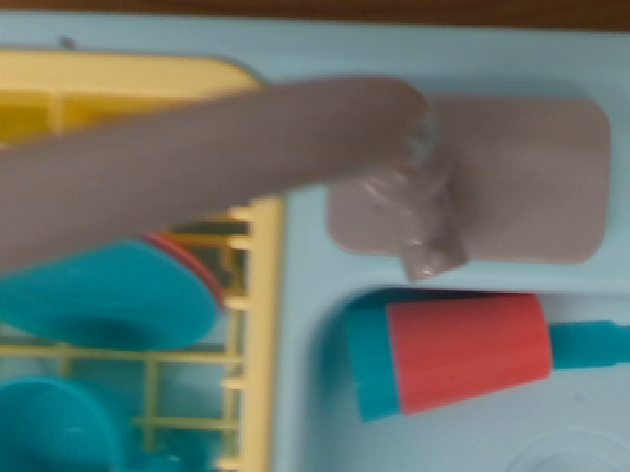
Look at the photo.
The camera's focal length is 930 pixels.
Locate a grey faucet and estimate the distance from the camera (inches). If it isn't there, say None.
[152, 173], 5.3 inches
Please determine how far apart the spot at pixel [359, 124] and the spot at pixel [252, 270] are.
5.5 inches
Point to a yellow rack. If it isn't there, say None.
[259, 342]
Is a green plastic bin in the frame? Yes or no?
no
